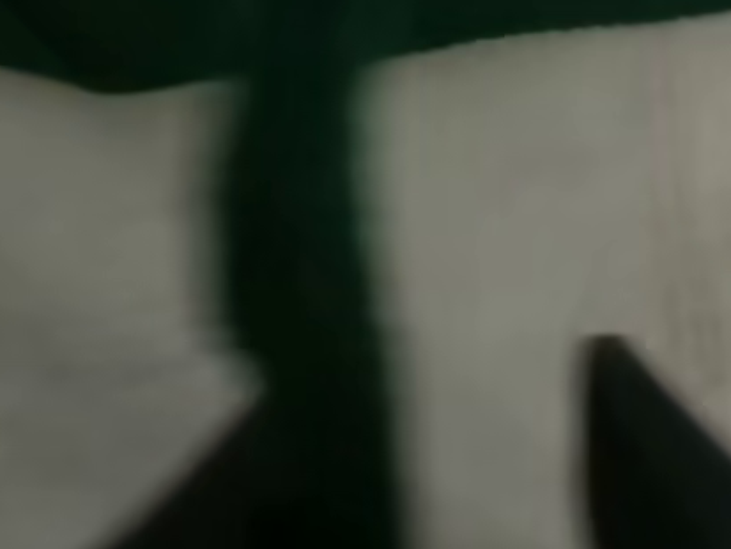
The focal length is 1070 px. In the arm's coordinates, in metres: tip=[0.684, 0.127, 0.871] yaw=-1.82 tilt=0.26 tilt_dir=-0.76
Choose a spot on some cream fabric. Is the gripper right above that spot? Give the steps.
Cream fabric: at (677, 160)
Where the gripper would land: (374, 193)
Gap right in the picture ≈ 0.073 m
Gap up in the picture ≈ 0.004 m
Picture right, in the arm's axes = (cos(yaw), sin(yaw)) = (cos(-1.82), sin(-1.82)) = (-0.247, -0.969)
Picture up, in the arm's axes = (-sin(yaw), cos(yaw)) = (0.969, -0.247)
Move = gap right × picture right + gap up × picture up = 0.073 × (-0.247, -0.969) + 0.004 × (0.969, -0.247) = (-0.014, -0.072) m
Target = tip + move = (0.684, 0.127) + (-0.014, -0.072) = (0.670, 0.055) m
Length of the move = √((-0.014)² + (-0.072)²) = 0.073 m
Lined up (within 0.02 m)? 0.073 ≥ 0.02, so no
